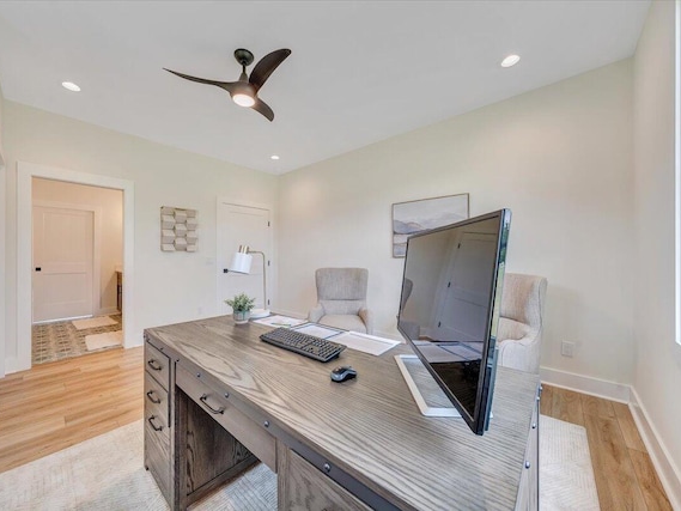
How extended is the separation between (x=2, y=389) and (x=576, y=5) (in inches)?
196

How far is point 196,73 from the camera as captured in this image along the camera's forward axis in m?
2.24

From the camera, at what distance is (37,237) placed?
4417 mm

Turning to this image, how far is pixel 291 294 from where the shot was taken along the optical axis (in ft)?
15.7

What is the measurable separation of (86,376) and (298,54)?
3359 millimetres

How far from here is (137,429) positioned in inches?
72.1

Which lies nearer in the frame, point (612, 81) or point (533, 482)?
point (533, 482)

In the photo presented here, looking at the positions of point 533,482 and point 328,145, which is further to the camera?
point 328,145

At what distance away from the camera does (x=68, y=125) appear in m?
2.89

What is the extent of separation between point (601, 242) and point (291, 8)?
2.80 m

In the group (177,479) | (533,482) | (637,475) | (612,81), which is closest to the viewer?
(533,482)

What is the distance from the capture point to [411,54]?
6.88 feet

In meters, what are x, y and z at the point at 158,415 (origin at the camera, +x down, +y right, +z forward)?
(0.75, -0.86, 1.30)

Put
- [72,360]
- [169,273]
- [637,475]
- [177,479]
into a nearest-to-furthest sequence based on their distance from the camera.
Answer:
[177,479] → [637,475] → [72,360] → [169,273]

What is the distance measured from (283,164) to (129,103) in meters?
2.16

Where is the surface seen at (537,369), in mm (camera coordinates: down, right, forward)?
(878, 1516, 2243)

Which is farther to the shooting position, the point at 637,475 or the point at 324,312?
the point at 324,312

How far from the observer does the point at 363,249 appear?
3819mm

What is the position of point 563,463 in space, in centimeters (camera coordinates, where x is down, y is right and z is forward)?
(116, 123, 162)

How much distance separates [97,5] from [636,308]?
13.4 feet

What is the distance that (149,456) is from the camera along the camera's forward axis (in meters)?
1.43

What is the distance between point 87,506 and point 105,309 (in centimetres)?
505

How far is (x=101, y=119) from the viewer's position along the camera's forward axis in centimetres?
295
